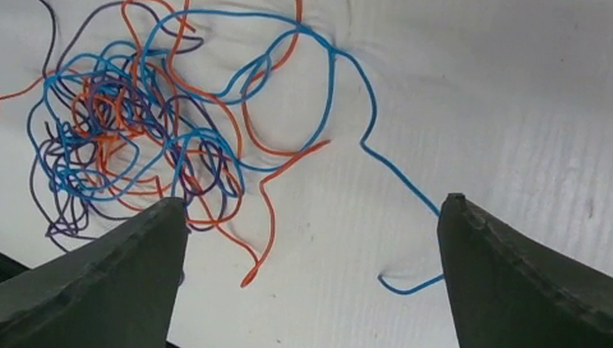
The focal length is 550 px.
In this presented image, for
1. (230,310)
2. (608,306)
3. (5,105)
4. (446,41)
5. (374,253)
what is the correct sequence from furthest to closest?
(5,105)
(230,310)
(374,253)
(446,41)
(608,306)

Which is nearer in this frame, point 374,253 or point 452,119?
point 452,119

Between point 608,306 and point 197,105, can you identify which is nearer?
point 608,306

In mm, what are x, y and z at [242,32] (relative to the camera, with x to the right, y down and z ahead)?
(-32, -68, 262)

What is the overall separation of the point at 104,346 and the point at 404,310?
198 millimetres

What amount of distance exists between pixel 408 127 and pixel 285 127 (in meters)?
0.062

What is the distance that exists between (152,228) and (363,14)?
0.481 feet

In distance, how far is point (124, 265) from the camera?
4.00 inches

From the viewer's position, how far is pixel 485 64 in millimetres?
212

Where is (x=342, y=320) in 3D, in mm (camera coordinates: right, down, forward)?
(18, 75, 292)

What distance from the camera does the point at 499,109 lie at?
0.705ft

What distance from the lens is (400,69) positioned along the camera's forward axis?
0.229 m

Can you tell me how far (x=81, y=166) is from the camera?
0.355 meters

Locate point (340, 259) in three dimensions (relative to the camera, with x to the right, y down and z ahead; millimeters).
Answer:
(16, 41, 279)

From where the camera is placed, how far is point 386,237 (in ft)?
0.858

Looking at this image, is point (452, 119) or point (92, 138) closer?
point (452, 119)

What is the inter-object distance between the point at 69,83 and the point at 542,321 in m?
0.320

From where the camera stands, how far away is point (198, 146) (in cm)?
30.0

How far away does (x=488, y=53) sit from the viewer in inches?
8.25

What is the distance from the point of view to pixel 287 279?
0.987 feet

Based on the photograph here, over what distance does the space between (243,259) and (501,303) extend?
22.3 cm

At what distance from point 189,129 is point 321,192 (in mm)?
83

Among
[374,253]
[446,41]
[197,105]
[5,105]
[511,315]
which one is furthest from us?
[5,105]
